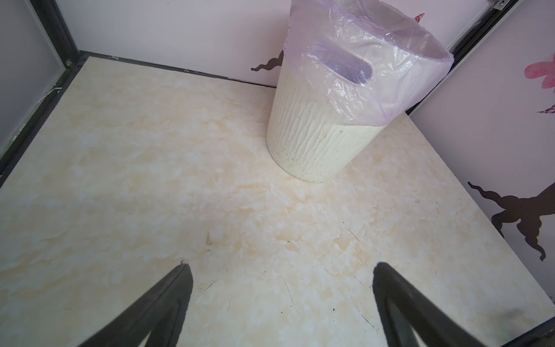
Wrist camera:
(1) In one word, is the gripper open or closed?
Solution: Open
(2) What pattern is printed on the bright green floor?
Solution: The floor is beige, not green
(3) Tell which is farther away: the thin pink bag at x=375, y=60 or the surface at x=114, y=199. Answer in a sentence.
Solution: The surface at x=114, y=199, it's more distant.
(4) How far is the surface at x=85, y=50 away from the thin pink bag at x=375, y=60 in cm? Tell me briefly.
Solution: Estimated: 69 centimetres.
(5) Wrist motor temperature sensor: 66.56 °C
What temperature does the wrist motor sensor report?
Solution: The wrist motor sensor reports 66.56 °C.
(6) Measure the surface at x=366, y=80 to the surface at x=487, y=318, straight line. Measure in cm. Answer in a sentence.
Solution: They're about 53 centimetres apart.
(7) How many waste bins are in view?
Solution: Just one
